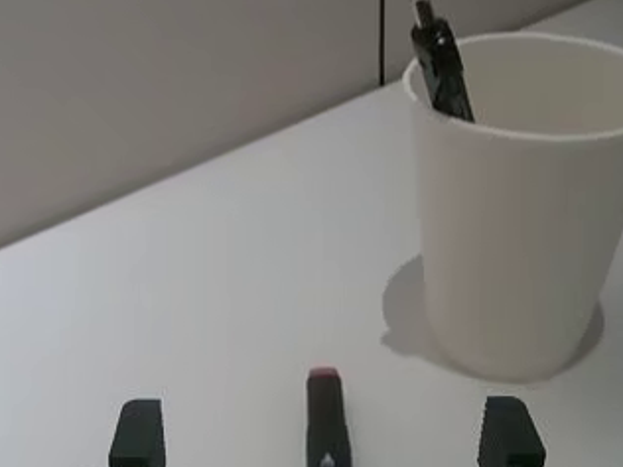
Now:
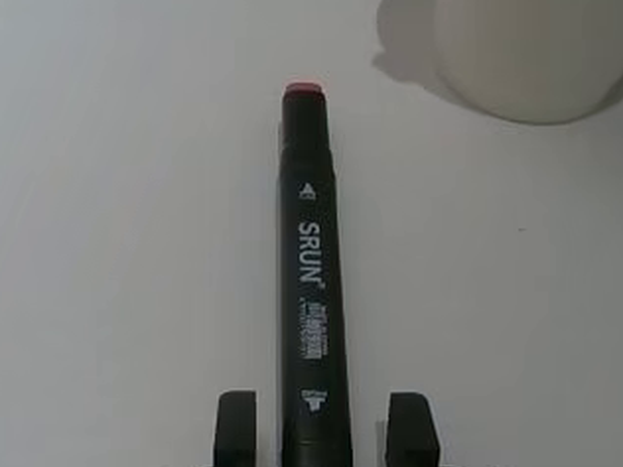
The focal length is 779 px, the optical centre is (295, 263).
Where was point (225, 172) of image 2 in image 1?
[264, 447]
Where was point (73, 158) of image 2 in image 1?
hidden
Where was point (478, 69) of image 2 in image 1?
[462, 344]
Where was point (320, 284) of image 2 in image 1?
out of view
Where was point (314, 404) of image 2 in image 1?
out of view
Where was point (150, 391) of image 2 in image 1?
out of view
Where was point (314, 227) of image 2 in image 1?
out of view
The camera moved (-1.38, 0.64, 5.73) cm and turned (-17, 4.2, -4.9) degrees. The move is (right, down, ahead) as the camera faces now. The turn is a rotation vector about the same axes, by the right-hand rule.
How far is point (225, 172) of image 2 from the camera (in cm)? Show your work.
In image 1: (264, 447)
Lens distortion: small
With the camera's turn undone = (264, 447) rotated by (17, -4.2, 4.9) degrees = (202, 207)
Shift in y = 207 − 172 = 35 px
Pixels from centre = 207 − 263 = -56 px
Depth = (focal length × move down − pixels from centre × move ahead) / shift = (779 × 0.64 − (-56) × 5.73) / 35 = (498.56 − (-320.88)) / 35 = 819.44 / 35 = 23.4 cm
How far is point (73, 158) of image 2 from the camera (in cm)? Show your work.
In image 1: hidden, so can't triangulate
Estimated depth ≈ 22.7 cm
